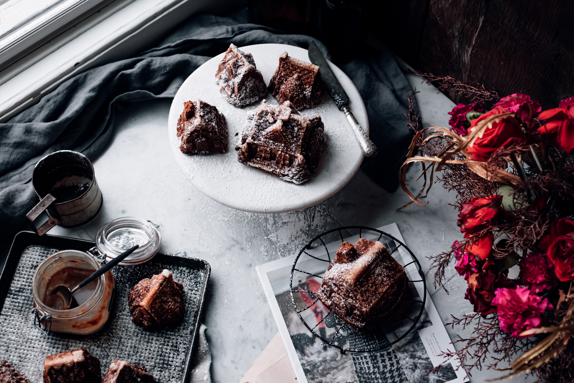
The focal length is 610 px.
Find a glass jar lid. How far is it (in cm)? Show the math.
Location: (128, 239)
Endpoints: (96, 239), (161, 240)
Apparent size = sqrt((161 - 96)**2 + (240 - 239)**2) = 65 px
True size ~ 10.1 cm
Depth = focal length * true size / apparent size = 610 * 10.1 / 65 = 94.8 cm
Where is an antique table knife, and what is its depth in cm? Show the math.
Location: (341, 99)
Endpoints: (310, 43), (373, 156)
Apparent size = sqrt((373 - 310)**2 + (156 - 43)**2) = 129 px
True size ~ 20.6 cm
Depth = focal length * true size / apparent size = 610 * 20.6 / 129 = 97.4 cm
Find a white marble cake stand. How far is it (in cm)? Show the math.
Location: (248, 178)
Endpoints: (167, 130), (362, 155)
Apparent size = sqrt((362 - 167)**2 + (155 - 130)**2) = 197 px
True size ~ 29.9 cm
Depth = focal length * true size / apparent size = 610 * 29.9 / 197 = 92.6 cm
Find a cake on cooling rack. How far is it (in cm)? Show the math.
Location: (363, 284)
Endpoints: (340, 317), (386, 247)
Apparent size = sqrt((386 - 340)**2 + (317 - 247)**2) = 84 px
True size ~ 12.2 cm
Depth = focal length * true size / apparent size = 610 * 12.2 / 84 = 88.6 cm
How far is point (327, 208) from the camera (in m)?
1.034
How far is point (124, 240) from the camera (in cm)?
95.4
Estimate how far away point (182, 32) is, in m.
1.173
